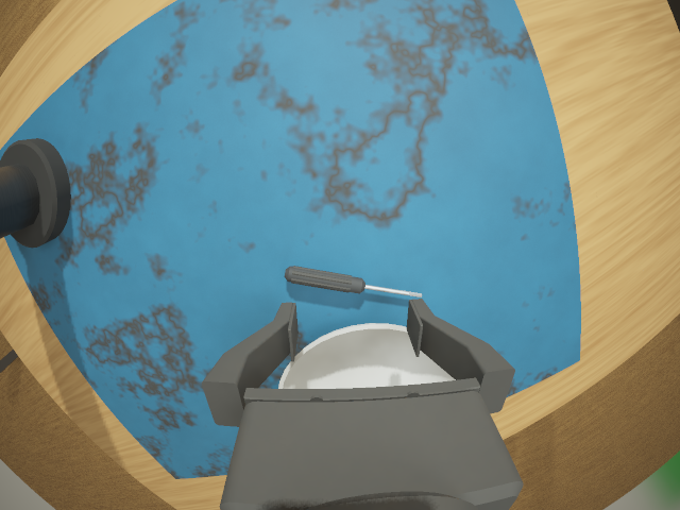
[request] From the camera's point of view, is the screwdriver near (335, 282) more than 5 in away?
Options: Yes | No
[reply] Yes
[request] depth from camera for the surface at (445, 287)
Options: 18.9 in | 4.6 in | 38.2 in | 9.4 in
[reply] 9.4 in
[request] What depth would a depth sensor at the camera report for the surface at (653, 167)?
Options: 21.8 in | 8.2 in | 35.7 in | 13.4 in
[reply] 8.2 in
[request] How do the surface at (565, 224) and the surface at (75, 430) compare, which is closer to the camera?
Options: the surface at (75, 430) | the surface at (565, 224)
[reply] the surface at (565, 224)
